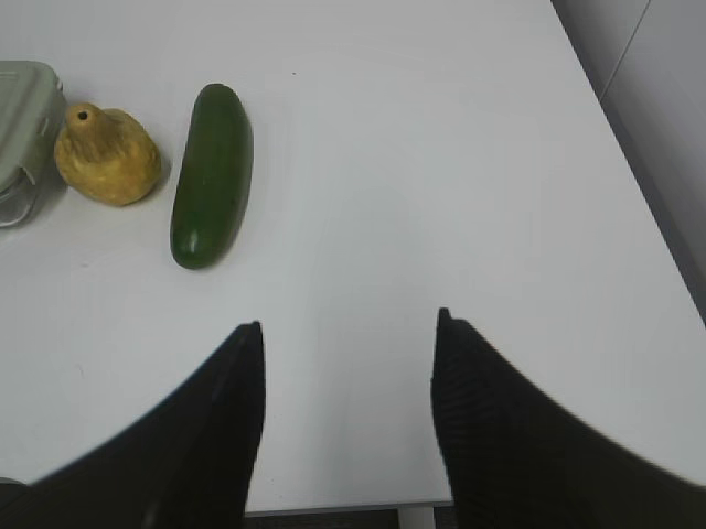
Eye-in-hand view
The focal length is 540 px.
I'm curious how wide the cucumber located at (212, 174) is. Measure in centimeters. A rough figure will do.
5 cm

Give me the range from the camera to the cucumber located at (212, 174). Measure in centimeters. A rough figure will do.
40 cm

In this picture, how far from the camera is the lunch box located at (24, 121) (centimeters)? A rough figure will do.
39 cm

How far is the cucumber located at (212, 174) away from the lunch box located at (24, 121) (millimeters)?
138 mm

